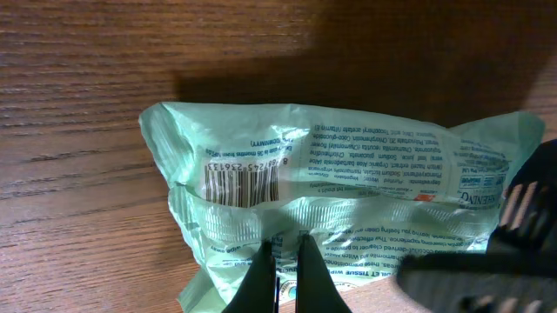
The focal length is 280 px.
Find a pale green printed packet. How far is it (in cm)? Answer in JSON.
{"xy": [384, 183], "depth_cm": 9.0}
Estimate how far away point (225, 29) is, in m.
0.08
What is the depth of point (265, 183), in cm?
8.5
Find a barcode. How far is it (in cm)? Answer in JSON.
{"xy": [242, 188], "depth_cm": 8.5}
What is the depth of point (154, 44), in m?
0.08
